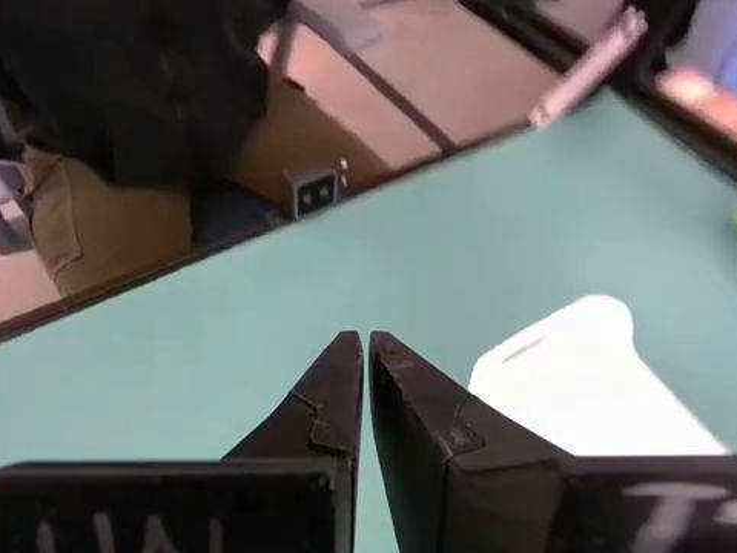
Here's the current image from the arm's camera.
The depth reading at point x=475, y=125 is 2159 mm.
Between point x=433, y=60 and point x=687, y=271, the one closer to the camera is point x=687, y=271.
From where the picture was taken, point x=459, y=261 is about 476 mm away.
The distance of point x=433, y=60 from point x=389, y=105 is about 450 mm.
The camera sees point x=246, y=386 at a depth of 372 mm.
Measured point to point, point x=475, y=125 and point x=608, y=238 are 1757 mm apart.
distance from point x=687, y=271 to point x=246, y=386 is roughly 430 mm
